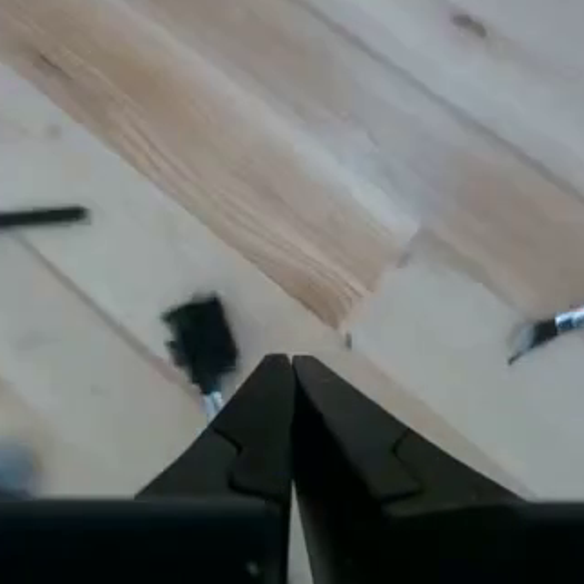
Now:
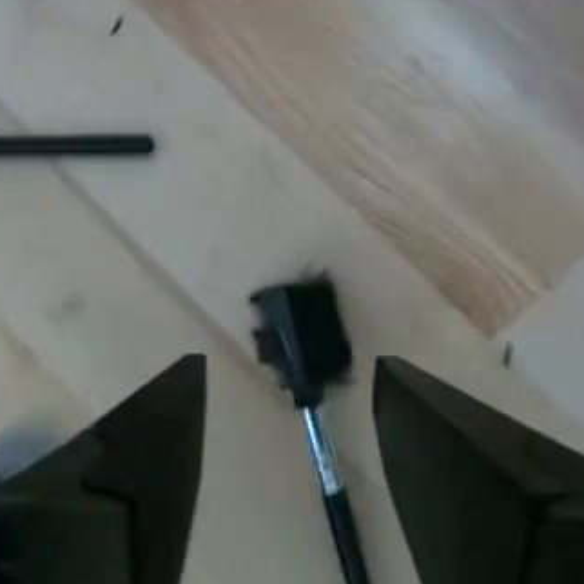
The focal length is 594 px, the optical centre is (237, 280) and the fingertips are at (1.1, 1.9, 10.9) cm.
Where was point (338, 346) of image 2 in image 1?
[228, 346]
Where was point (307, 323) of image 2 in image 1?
[204, 332]
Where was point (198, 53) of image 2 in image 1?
[115, 146]
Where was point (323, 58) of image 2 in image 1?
[203, 145]
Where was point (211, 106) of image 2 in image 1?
[126, 183]
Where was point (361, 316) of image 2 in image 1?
[242, 322]
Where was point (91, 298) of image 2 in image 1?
[45, 333]
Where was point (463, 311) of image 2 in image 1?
[314, 311]
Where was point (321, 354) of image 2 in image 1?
[217, 353]
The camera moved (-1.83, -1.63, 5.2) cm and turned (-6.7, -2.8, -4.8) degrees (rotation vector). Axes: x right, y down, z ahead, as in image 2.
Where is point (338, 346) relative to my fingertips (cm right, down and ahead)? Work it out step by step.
Match in image 1: (228, 346)
Lens distortion: small
With the camera's turn undone = (228, 346) rotated by (6.7, 2.8, 4.8) degrees = (254, 277)
Shift in x = 254 - 338 = -84 px
Pixels from centre = 254 - 237 = 17 px
Depth = (focal length * move right - pixels from centre * move ahead) / shift = (594 * (-1.83) - 17 * 5.2) / (-84) = (-1087.02 - 88.4) / (-84) = -1175.42 / (-84) = 14.0 cm
Right of the camera = (x - centre x) * depth / focal length = (338 - 237) * 14.0 / 594 = 2.4 cm
Down from the camera = (y - centre y) * depth / focal length = (346 - 280) * 14.0 / 594 = 1.6 cm
From the fingertips = (right, down, depth) - fingertips = (2.4, 1.6, 14.0) - (1.1, 1.9, 10.9) = (1.3, -0.3, 3.1) cm
If I closed now, would that point be between the fingertips? no
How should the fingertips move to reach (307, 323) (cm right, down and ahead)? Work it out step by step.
Match in image 1: (204, 332)
Lens distortion: small
With the camera's turn undone = (204, 332) rotated by (6.7, 2.8, 4.8) degrees = (232, 261)
Shift in x = 232 - 307 = -75 px
Pixels from centre = 232 - 237 = -5 px
Depth = (focal length * move right - pixels from centre * move ahead) / shift = (594 * (-1.83) - (-5) * 5.2) / (-75) = (-1087.02 - (-26)) / (-75) = -1061.02 / (-75) = 14.1 cm
Right of the camera = (x - centre x) * depth / focal length = (307 - 237) * 14.1 / 594 = 1.7 cm
Down from the camera = (y - centre y) * depth / focal length = (323 - 280) * 14.1 / 594 = 1.0 cm
From the fingertips = (right, down, depth) - fingertips = (1.7, 1.0, 14.1) - (1.1, 1.9, 10.9) = (0.6, -0.9, 3.2) cm
If I closed now, would that point be between the fingertips? no
